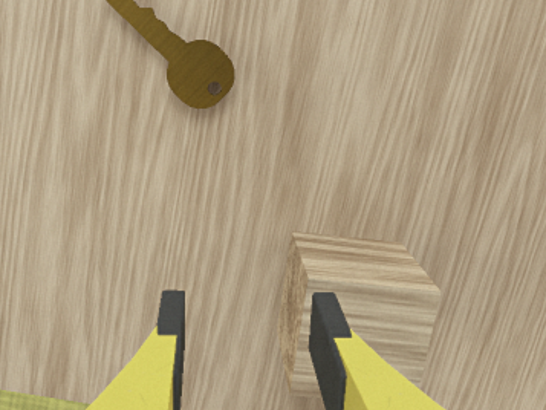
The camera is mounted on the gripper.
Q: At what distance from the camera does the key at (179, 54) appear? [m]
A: 0.166 m
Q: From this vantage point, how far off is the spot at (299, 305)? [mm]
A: 166 mm
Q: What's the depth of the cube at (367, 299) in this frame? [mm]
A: 160 mm
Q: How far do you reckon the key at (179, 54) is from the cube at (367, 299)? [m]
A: 0.084 m
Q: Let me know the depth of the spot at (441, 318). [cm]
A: 20.3 cm
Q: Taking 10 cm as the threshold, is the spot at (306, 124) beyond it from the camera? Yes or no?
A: yes
